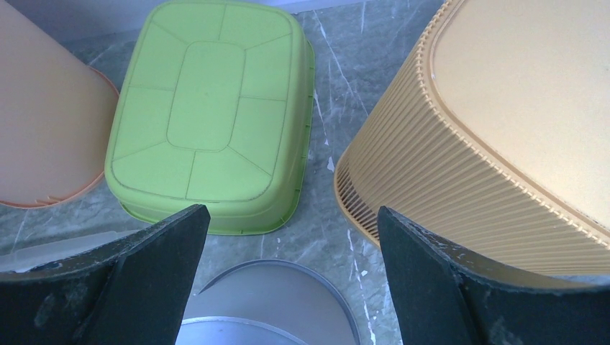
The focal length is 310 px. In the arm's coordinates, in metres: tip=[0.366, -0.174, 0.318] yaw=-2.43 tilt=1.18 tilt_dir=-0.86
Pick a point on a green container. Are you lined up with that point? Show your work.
Green container: pixel (208, 145)
Spot straight below the gripper: (299, 248)
Error right in the picture ~ -0.118 m
Error up in the picture ~ 0.122 m
Picture right, in the arm's axes = (cos(yaw), sin(yaw)) = (cos(-2.43), sin(-2.43)) = (-0.757, -0.653)
Picture up, in the arm's axes = (-sin(yaw), cos(yaw)) = (0.653, -0.757)
Move = error right * picture right + error up * picture up = -0.118 * (-0.757, -0.653) + 0.122 * (0.653, -0.757) = (0.169, -0.015) m
Target = tip + move = (0.366, -0.174) + (0.169, -0.015) = (0.535, -0.189) m
Distance to move = sqrt(0.169**2 + (-0.015)**2) = 0.170 m
Lined up (within 0.02 m)? 0.170 >= 0.02, so no
